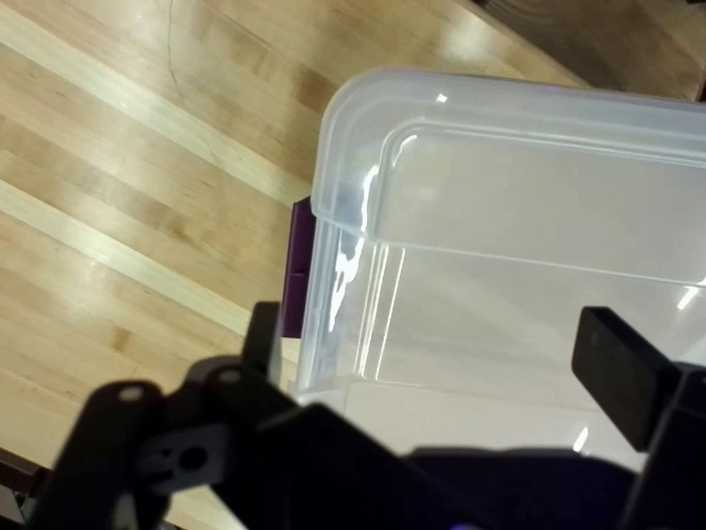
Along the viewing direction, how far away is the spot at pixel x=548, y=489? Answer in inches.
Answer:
3.4 in
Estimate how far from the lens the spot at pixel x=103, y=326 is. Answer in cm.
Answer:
49.7 cm
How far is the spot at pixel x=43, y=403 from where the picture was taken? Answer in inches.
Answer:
20.9 in
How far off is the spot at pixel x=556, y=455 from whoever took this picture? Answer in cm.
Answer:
9.7 cm
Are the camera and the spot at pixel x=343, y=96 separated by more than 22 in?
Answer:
no
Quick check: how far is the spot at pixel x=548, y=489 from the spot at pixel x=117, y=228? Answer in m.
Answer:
0.444 m
